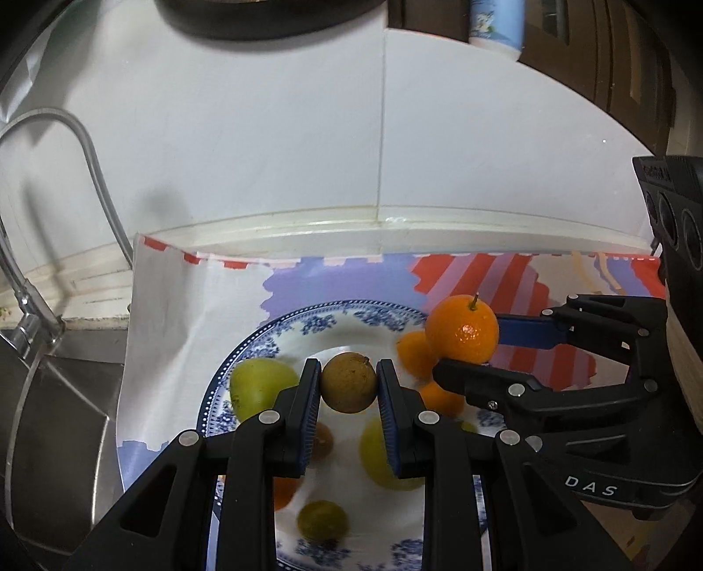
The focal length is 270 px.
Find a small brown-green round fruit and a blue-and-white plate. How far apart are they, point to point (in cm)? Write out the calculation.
Small brown-green round fruit: pixel (347, 383), depth ~ 10.1 cm
Blue-and-white plate: pixel (333, 330), depth ~ 21.9 cm
Offset in the image plane ~ 1.4 cm
Depth offset = 21.9 - 10.1 = 11.8 cm
Total distance = sqrt(offset in the image plane**2 + depth offset**2) = sqrt(1.4**2 + 11.8**2) = 11.9 cm
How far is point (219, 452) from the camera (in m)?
0.063
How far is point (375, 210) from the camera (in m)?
0.270
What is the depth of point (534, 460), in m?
0.050
